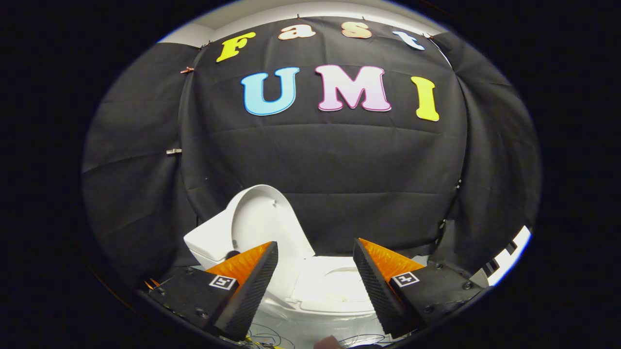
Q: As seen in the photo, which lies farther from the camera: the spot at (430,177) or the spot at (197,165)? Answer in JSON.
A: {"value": "spot at (197,165)"}
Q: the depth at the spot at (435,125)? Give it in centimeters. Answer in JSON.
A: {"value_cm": 61.2}
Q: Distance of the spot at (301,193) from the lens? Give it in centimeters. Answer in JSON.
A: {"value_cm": 83.6}
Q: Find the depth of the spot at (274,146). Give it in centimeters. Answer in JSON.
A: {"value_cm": 75.4}
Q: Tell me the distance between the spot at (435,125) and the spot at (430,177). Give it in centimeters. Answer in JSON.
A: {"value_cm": 34.2}
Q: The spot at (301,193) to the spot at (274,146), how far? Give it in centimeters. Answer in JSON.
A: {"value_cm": 31.8}
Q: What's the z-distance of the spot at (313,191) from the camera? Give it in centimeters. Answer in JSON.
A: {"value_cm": 82.3}
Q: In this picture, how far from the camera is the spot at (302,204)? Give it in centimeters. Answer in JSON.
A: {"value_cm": 85.9}
